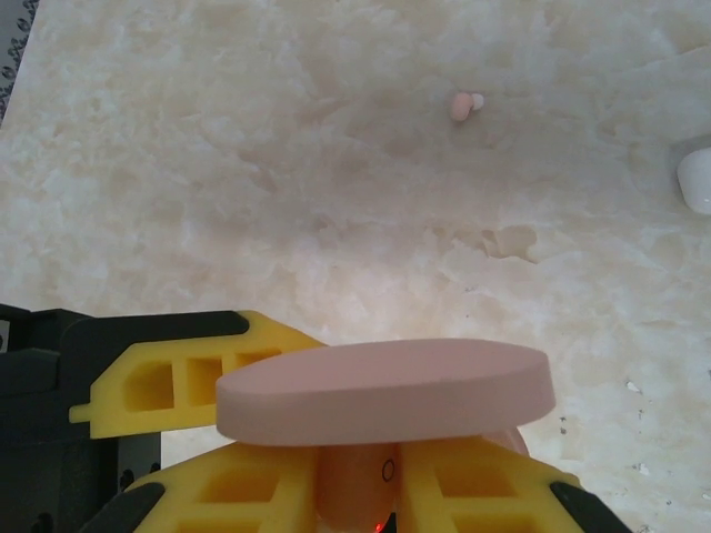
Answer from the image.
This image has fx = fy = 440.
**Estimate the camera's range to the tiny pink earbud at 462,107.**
33.6 cm

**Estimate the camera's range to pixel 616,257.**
30.9 cm

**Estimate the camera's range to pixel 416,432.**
6.2 cm

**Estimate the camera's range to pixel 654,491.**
28.7 cm

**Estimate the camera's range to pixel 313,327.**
35.1 cm

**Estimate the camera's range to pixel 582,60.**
33.0 cm

